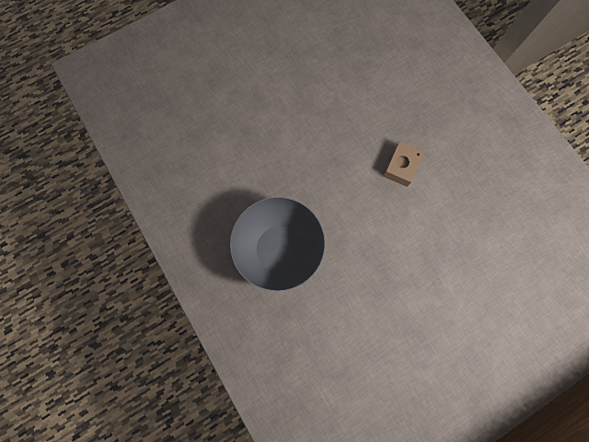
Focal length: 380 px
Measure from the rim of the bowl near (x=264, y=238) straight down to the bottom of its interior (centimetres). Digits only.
7.4

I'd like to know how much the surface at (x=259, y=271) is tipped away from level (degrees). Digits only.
47

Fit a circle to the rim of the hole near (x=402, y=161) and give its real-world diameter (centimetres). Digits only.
2.6

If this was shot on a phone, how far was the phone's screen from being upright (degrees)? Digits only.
78

